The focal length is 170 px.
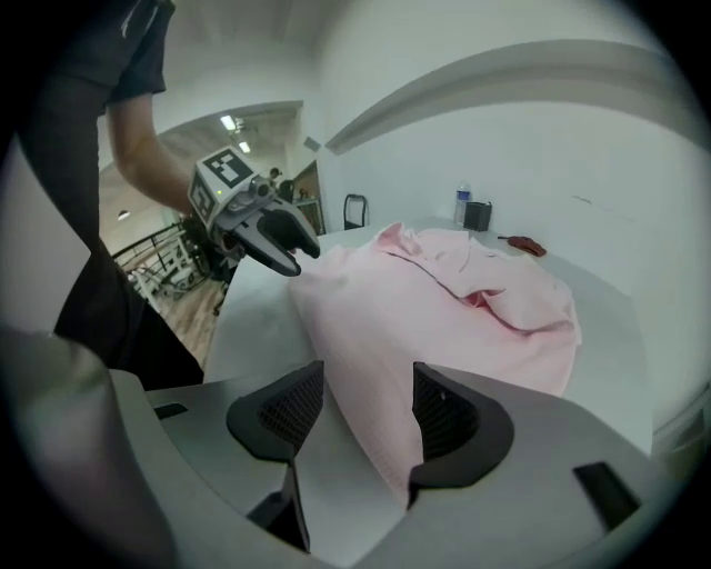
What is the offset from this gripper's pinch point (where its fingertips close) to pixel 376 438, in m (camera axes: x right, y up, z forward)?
(0.020, -0.079, 0.006)

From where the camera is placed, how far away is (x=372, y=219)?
1533 mm

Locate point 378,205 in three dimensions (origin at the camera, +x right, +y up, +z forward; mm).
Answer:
(151, 679, 1380)

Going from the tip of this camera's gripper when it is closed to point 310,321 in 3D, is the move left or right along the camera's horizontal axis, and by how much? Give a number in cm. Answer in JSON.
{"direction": "left", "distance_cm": 7.1}

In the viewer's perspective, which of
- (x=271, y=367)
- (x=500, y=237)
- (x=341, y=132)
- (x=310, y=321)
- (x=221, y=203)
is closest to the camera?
(x=221, y=203)

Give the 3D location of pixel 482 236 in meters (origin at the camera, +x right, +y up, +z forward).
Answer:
(0.494, 0.191, 0.583)

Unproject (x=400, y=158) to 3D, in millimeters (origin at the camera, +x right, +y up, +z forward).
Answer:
(265, 836, 960)

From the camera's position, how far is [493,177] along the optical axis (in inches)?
21.02

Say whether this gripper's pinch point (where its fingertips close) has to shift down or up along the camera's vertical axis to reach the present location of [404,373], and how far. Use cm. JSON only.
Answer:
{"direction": "down", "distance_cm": 4.5}

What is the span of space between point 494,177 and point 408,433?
0.888 m

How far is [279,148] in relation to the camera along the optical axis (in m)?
3.770

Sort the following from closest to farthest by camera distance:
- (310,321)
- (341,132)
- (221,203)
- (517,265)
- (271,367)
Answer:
1. (221,203)
2. (271,367)
3. (310,321)
4. (517,265)
5. (341,132)

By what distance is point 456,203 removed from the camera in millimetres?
757

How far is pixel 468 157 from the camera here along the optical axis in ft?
1.940

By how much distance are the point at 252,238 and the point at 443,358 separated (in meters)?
0.270

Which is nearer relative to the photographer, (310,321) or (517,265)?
(310,321)

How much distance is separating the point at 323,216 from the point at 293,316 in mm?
2293

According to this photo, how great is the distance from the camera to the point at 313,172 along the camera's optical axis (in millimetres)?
2813

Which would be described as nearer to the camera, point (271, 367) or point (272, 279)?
point (271, 367)

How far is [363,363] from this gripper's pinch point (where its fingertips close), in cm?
8.7

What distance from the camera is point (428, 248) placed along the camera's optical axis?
1.584ft

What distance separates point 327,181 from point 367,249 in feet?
6.221

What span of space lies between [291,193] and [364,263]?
6.998ft

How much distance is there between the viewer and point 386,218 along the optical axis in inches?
53.12

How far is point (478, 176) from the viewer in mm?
593

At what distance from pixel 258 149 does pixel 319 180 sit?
11.888 feet

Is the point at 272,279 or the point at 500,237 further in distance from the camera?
the point at 500,237
